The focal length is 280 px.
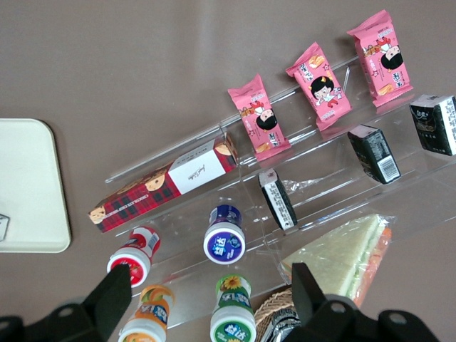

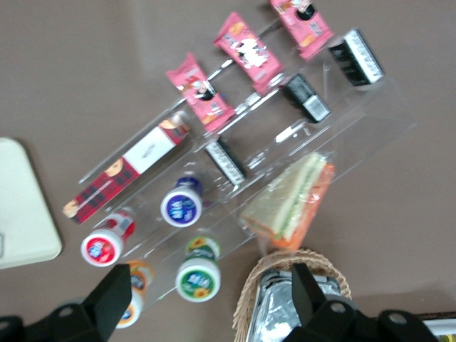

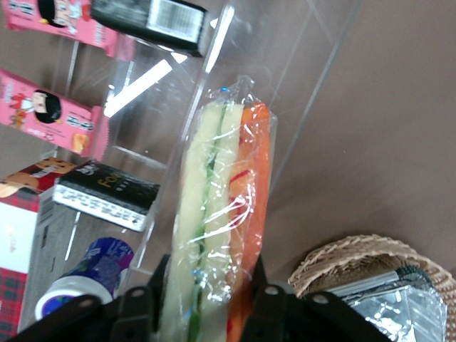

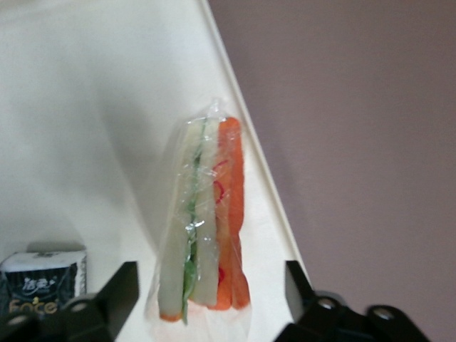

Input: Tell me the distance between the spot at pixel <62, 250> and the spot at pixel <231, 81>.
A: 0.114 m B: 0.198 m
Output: B
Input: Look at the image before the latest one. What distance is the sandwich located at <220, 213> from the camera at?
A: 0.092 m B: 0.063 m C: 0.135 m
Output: C
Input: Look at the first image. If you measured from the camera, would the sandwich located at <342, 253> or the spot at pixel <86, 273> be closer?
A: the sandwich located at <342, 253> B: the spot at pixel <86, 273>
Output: A
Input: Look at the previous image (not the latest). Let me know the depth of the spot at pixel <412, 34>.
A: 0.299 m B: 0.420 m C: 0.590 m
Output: A
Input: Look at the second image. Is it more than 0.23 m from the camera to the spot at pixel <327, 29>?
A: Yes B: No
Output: A
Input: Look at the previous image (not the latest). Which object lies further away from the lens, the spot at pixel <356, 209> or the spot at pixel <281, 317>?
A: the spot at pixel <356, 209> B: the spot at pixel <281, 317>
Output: A
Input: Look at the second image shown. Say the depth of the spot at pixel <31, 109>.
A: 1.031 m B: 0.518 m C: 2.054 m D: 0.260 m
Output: B
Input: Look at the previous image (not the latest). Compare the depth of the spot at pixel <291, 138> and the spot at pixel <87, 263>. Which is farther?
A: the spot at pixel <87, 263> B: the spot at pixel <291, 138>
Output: B
